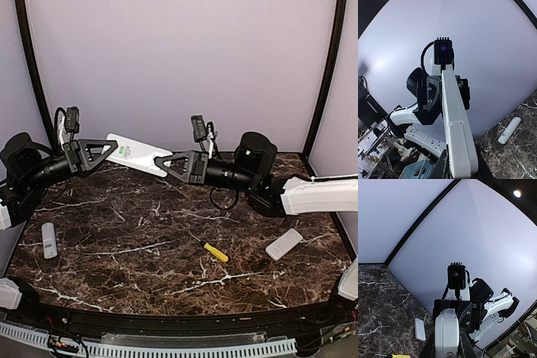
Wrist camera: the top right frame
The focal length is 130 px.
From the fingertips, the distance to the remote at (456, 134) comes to 1.0 inches.
